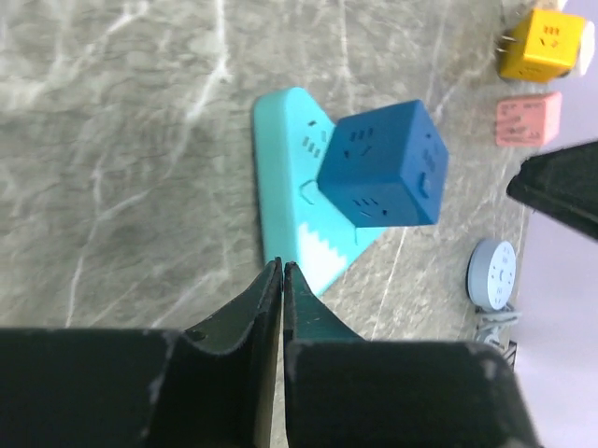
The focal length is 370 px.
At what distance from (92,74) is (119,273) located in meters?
0.104

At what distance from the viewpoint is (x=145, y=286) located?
0.213 meters

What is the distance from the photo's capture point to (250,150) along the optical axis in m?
0.245

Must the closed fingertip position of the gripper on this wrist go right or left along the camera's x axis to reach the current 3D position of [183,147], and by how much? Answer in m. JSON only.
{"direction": "left", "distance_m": 0.061}

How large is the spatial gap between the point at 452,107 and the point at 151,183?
348 mm

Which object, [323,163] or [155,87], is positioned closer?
[155,87]

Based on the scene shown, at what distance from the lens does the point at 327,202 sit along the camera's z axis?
0.242 meters

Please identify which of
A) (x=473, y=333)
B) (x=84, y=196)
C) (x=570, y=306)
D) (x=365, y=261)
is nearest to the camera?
(x=84, y=196)

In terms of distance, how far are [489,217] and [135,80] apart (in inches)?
20.03

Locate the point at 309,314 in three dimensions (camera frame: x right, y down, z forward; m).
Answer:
(0.003, 0.022, 0.091)

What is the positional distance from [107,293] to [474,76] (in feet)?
1.465

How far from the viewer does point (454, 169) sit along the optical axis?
44.0cm

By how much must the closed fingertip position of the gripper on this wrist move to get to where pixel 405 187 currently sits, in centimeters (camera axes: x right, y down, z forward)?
(6.6, -4.0, 5.4)

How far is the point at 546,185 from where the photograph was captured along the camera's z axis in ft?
0.507

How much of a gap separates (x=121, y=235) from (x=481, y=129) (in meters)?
0.450

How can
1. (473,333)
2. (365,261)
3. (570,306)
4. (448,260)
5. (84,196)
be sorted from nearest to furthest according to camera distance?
(84,196) < (365,261) < (448,260) < (473,333) < (570,306)

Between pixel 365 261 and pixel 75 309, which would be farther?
pixel 365 261

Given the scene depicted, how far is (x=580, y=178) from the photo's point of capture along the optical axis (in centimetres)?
14.9

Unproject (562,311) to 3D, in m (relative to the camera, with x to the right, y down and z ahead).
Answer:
(0.489, 0.157, 0.668)

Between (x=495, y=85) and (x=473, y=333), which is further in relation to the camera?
(x=473, y=333)

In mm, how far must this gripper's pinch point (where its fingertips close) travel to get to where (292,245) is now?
80

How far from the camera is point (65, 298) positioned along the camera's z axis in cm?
18.7

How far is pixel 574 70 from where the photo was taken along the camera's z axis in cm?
53.5

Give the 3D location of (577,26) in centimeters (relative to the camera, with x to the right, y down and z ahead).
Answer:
(32.3, -23.1, 41.8)

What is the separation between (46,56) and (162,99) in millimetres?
54

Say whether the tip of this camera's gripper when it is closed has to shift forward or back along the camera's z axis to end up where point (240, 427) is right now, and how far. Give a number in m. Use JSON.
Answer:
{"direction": "back", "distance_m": 0.084}

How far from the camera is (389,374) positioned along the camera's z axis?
32 millimetres
